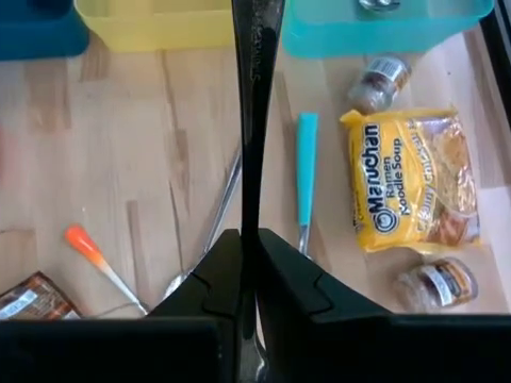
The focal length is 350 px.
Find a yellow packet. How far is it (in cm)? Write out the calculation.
Pixel: (410, 163)
Edges: (402, 112), (421, 252)
Size in the image = √((421 − 402)² + (252 − 112)²) = 141 px
Actual size ≈ 12.8 cm
Distance = focal length × actual size ÷ size in the image = 350 × 12.8 ÷ 141 = 31.8 cm
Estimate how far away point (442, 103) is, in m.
0.363
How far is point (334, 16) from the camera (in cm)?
37.2
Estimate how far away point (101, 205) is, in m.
0.331
